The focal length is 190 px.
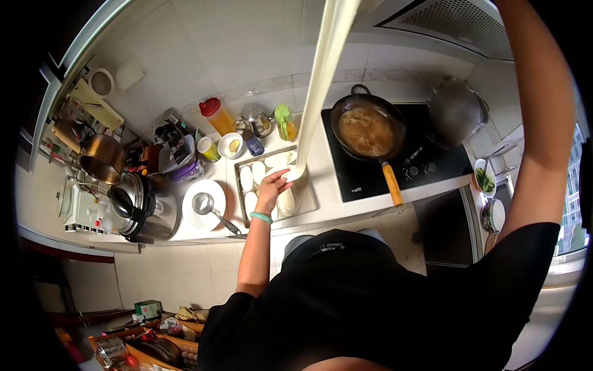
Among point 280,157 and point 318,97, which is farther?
point 280,157

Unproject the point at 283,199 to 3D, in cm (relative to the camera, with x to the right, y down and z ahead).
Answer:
(-8.3, 5.4, 73.1)

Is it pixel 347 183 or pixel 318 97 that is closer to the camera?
pixel 318 97

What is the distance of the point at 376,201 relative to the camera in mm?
709

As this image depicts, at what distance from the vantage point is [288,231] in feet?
4.933

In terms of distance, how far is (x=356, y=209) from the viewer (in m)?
0.716

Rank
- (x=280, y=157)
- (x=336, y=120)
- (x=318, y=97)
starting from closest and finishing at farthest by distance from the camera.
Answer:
(x=318, y=97), (x=336, y=120), (x=280, y=157)

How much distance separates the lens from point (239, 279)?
0.406 meters

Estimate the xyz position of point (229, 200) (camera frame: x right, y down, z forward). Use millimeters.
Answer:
(-315, 63, 744)

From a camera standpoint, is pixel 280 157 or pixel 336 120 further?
pixel 280 157

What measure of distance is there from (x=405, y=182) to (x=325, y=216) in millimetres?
634

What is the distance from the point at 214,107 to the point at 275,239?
1.125 metres

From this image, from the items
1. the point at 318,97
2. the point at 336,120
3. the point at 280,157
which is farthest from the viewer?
the point at 280,157

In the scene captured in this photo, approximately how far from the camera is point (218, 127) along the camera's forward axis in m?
0.738

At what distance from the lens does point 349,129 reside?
2.345 feet

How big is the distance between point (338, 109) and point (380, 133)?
19.8 cm

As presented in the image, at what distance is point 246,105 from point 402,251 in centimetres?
153.7

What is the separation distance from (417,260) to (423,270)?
0.113 m

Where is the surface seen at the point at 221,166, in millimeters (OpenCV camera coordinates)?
(-378, -85, 794)

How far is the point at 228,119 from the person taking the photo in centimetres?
76.1

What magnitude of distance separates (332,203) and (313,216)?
89 millimetres

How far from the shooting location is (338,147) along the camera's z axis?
2.386 feet

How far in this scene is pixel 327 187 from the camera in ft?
2.463
